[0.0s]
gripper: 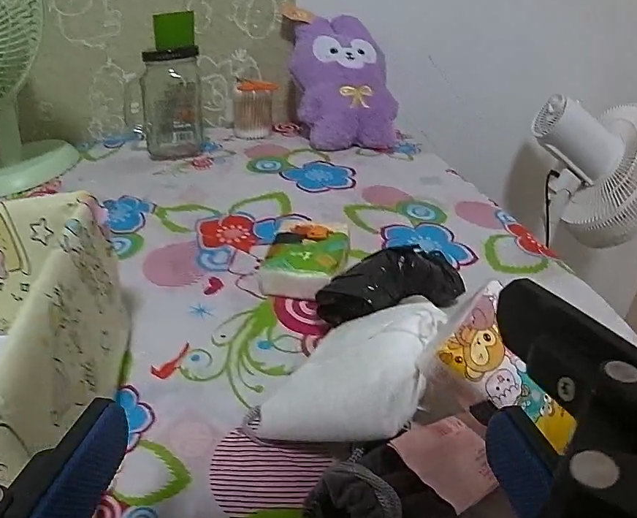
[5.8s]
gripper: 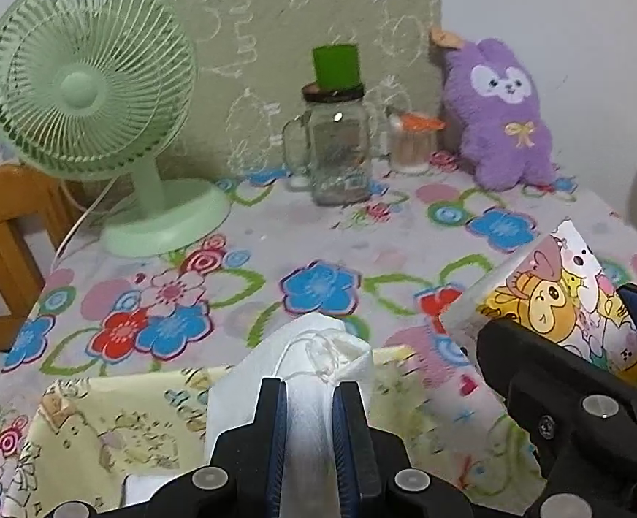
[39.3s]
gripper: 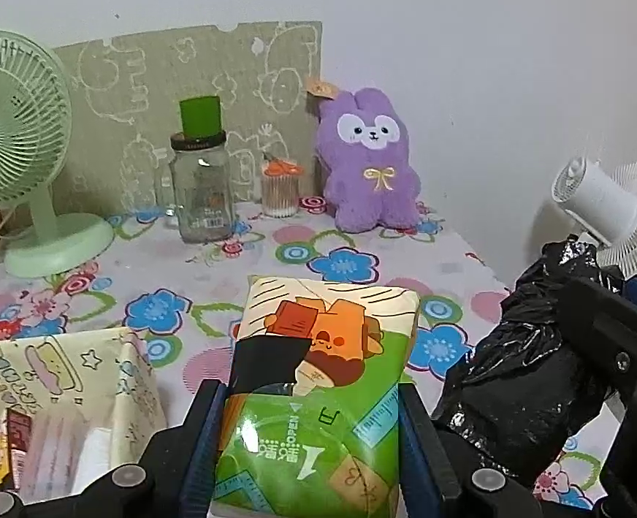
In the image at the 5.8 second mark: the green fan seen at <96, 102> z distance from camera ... 34.0 centimetres
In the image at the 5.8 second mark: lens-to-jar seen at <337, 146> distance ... 48.8 centimetres
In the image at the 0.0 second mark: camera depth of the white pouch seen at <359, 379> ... 17.7 centimetres
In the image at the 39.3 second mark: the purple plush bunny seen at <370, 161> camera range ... 58.4 centimetres
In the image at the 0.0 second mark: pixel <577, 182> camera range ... 68.0 centimetres
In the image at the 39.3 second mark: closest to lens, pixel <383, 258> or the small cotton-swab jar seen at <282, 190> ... pixel <383, 258>
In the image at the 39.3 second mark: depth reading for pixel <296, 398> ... 10.5 centimetres
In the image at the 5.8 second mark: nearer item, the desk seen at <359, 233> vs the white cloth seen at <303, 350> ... the white cloth
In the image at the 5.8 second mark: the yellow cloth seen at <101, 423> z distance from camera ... 21.3 centimetres
